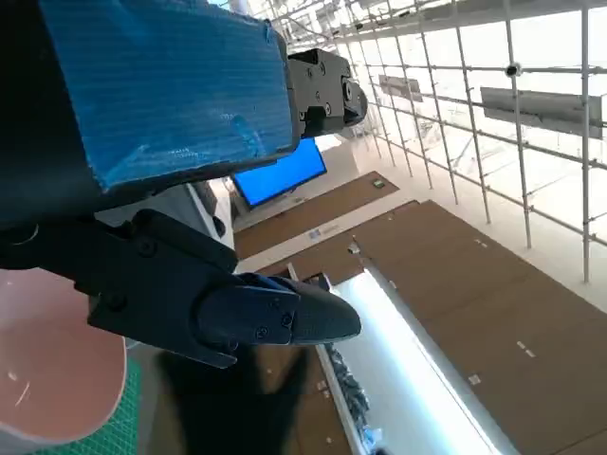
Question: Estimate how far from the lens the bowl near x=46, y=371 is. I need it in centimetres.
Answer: 35.3 centimetres

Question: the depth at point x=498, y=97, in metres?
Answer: 3.301 metres

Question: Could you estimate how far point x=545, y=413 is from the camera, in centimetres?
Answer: 197.6 centimetres

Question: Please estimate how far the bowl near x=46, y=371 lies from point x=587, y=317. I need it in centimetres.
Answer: 290.9 centimetres

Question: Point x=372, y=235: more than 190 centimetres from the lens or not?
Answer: yes

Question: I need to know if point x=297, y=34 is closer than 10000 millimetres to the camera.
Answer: yes

